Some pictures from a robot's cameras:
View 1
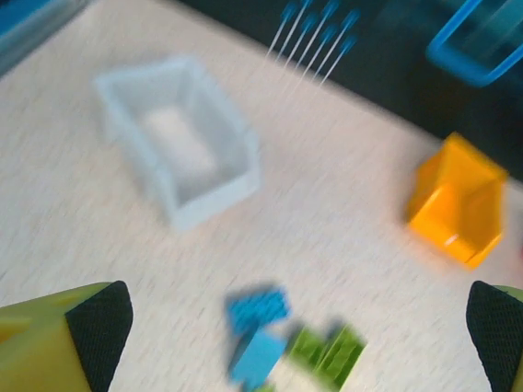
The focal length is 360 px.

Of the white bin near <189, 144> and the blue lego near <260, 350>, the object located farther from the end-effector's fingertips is the white bin.
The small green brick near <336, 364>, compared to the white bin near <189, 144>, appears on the right side in the image.
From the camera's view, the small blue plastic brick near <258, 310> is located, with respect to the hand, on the left.
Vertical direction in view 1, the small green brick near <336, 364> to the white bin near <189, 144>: up.
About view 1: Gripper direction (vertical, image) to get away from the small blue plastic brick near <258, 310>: up.
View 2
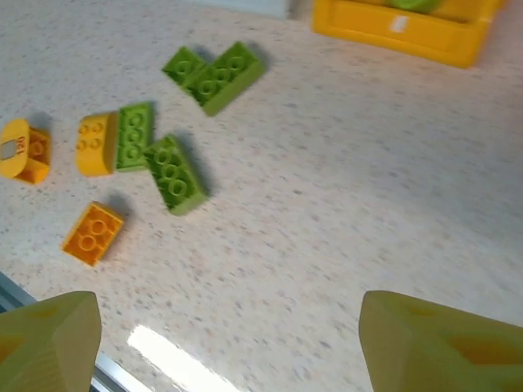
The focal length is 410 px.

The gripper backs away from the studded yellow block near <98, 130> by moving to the right.
